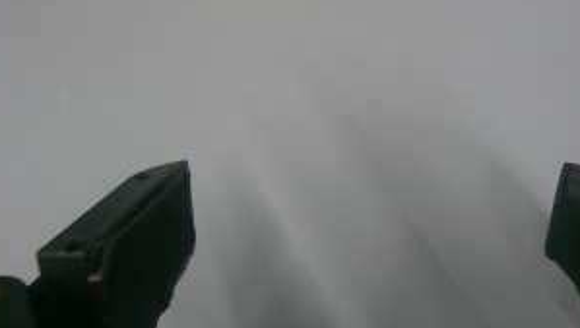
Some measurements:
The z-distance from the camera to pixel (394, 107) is 15.4 cm.
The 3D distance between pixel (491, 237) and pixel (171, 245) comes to 9.7 cm.
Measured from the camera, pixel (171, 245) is 8.4 cm away.
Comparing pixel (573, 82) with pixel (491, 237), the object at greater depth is pixel (573, 82).
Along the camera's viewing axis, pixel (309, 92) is 16.2 cm out.
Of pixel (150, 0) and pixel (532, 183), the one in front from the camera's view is pixel (532, 183).
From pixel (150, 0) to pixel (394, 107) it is 12.1 cm.
